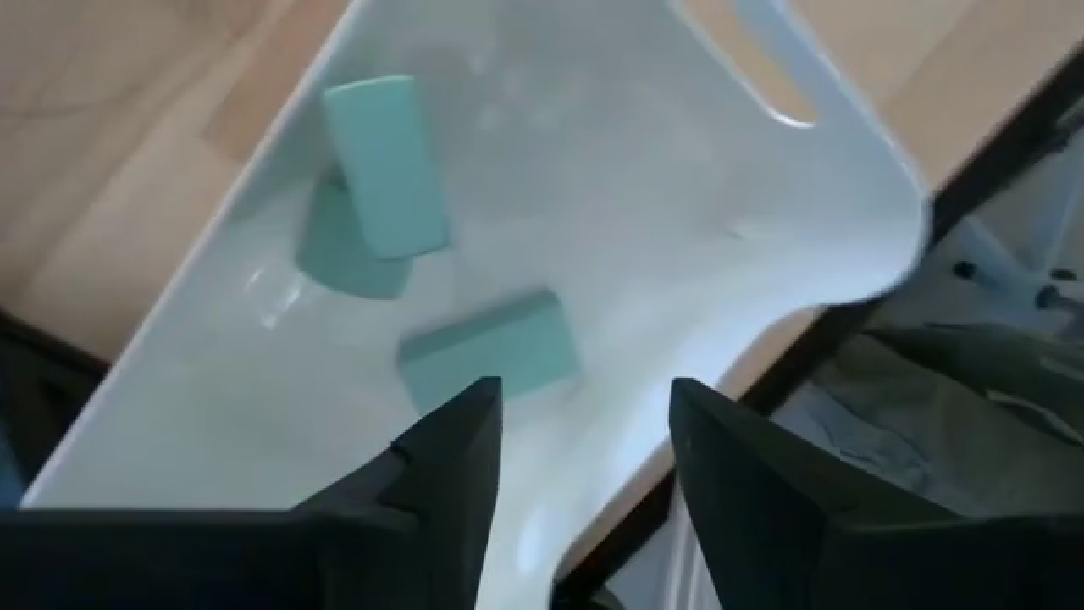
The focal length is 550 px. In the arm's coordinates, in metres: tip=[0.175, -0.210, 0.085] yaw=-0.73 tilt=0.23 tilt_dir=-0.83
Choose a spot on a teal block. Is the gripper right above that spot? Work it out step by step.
Teal block: at (510, 344)
Where the gripper would land: (511, 265)
Error right in the image ≈ -0.002 m
Error up in the image ≈ -0.029 m
Image right, in the arm's axes = (cos(yaw), sin(yaw)) = (cos(-0.73), sin(-0.73)) = (0.745, -0.667)
Image up, in the arm's axes = (-sin(yaw), cos(yaw)) = (0.667, 0.745)
Move = error right × image right + error up × image up = -0.002 × (0.745, -0.667) + (-0.029) × (0.667, 0.745) = (-0.021, -0.020) m
Goal = tip + move = (0.175, -0.210) + (-0.021, -0.020) = (0.154, -0.230) m
Length of the move = √((-0.021)² + (-0.020)²) = 0.029 m
Lined up (within 0.02 m)? 0.029 ≥ 0.02, so no
